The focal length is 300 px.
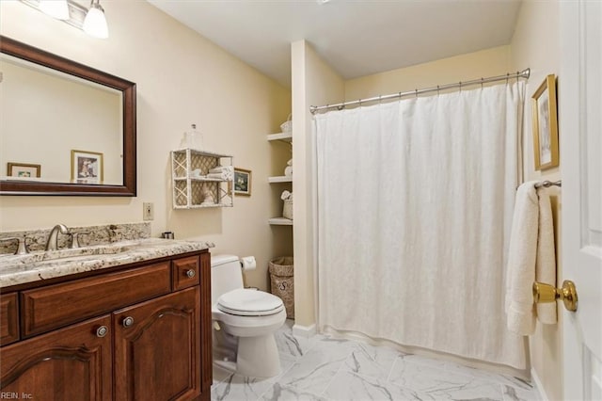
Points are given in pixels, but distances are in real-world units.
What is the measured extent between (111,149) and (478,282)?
2.34 meters

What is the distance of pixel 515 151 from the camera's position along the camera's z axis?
72.5 inches

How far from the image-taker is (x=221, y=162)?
7.98ft

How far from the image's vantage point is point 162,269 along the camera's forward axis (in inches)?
53.3

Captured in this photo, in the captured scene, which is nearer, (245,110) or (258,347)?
(258,347)

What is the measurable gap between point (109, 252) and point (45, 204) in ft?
1.26

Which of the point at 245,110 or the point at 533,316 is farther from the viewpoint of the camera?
the point at 245,110

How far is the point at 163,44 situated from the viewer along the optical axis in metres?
1.98

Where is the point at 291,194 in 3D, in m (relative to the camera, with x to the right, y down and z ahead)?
(-0.09, -0.06, 2.86)

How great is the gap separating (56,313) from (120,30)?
154cm

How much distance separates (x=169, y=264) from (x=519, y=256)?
1.61 meters

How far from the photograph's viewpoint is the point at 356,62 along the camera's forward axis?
2.78 metres

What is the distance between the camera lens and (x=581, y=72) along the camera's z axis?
22.1 inches

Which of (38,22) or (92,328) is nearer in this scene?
(92,328)

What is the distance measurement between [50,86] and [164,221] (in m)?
0.90

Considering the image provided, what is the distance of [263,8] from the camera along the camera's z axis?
1.99 meters

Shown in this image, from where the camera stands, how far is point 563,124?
634 mm

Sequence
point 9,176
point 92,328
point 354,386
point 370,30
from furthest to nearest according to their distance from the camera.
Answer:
1. point 370,30
2. point 354,386
3. point 9,176
4. point 92,328

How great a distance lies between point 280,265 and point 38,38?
2.18 m

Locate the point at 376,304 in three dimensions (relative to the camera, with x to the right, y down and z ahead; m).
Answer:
(0.57, 0.78, 2.28)

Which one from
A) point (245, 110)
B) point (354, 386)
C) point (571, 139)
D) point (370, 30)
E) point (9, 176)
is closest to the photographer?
point (571, 139)

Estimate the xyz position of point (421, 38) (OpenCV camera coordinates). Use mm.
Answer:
(952, -1278, 2391)

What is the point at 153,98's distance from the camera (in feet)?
6.24
